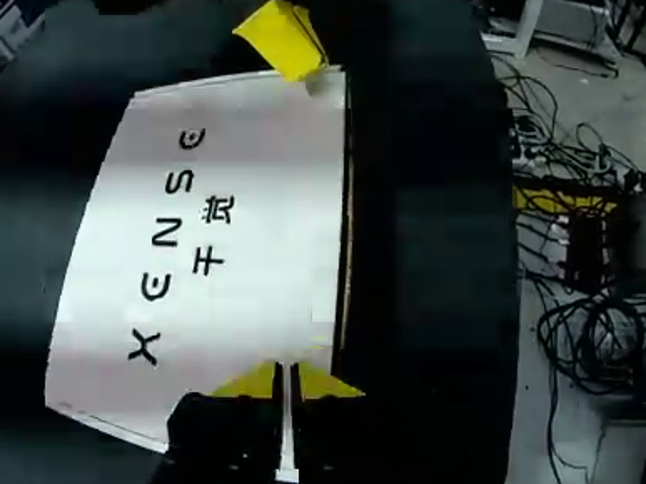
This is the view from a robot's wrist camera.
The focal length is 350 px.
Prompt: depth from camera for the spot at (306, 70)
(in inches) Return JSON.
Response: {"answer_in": 5.6}

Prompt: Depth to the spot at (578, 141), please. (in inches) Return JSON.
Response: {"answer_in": 41.5}

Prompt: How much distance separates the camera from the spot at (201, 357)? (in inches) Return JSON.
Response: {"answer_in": 4.9}

